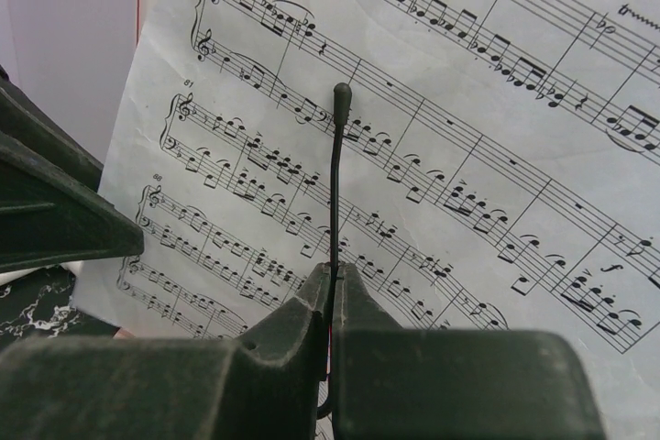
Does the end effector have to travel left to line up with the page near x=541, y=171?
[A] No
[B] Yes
A
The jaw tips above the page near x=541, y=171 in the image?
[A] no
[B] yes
A
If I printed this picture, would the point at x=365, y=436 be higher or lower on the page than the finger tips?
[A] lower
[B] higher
A
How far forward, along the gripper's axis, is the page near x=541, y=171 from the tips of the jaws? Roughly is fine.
13 mm
